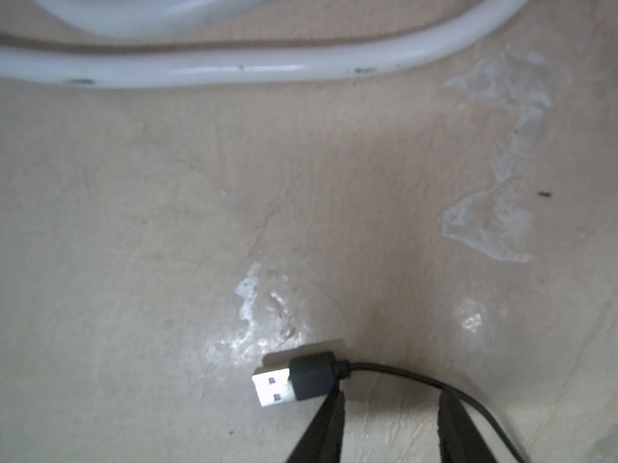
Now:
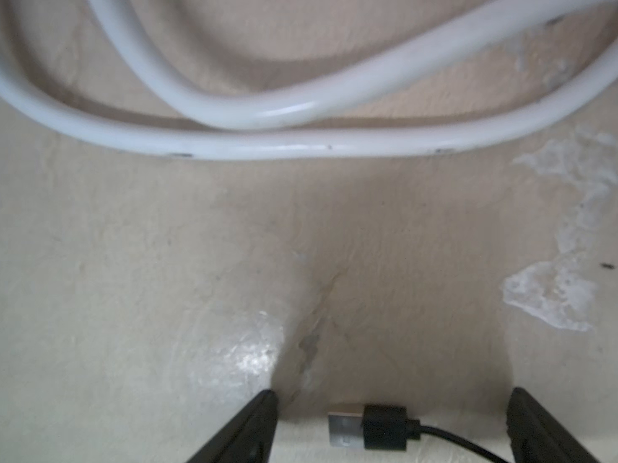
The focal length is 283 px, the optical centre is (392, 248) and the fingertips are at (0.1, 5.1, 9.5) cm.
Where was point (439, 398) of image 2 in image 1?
[385, 337]
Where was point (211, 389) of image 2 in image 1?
[149, 340]
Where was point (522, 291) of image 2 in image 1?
[461, 223]
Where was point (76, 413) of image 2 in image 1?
[9, 373]
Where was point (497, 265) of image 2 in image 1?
[435, 197]
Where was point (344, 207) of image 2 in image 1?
[270, 139]
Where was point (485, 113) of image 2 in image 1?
[409, 31]
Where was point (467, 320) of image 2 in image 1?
[407, 255]
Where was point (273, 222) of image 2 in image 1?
[197, 159]
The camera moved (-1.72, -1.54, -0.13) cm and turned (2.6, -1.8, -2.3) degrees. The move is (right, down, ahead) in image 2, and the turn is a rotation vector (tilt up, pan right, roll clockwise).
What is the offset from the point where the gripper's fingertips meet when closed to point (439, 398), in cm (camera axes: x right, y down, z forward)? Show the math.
Same point in image 1: (385, 337)
Lens distortion: small
Corrected for the turn = (385, 337) rotated by (-2.6, 1.8, 2.3) degrees = (390, 351)
Shift in x = 390 - 439 = -49 px
Pixels from centre = 390 - 392 = -2 px
Depth = (focal length · move right - pixels from centre · move ahead) / shift = (283 · (-1.72) - (-2) · (-0.13)) / (-49) = (-486.76 - 0.26) / (-49) = -487.02 / (-49) = 9.9 cm
Right of the camera ≈ 1.7 cm
Down from the camera ≈ 4.9 cm
From the fingertips = (right, down, depth) - fingertips = (1.7, 4.9, 9.9) - (0.1, 5.1, 9.5) = (1.6, -0.2, 0.4) cm
Between the fingers? yes
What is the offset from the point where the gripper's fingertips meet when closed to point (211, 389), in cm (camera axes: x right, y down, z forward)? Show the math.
Same point in image 1: (149, 340)
Lens distortion: small
Corrected for the turn = (149, 340) rotated by (-2.6, 1.8, 2.3) degrees = (157, 342)
Shift in x = 157 - 211 = -54 px
Pixels from centre = 157 - 392 = -235 px
Depth = (focal length · move right - pixels from centre · move ahead) / shift = (283 · (-1.72) - (-235) · (-0.13)) / (-54) = (-486.76 - 30.55) / (-54) = -517.31 / (-54) = 9.6 cm
Right of the camera ≈ -6.2 cm
Down from the camera ≈ 4.5 cm
From the fingertips = (right, down, depth) - fingertips = (-6.2, 4.5, 9.6) - (0.1, 5.1, 9.5) = (-6.3, -0.6, 0.1) cm
Between the fingers? no
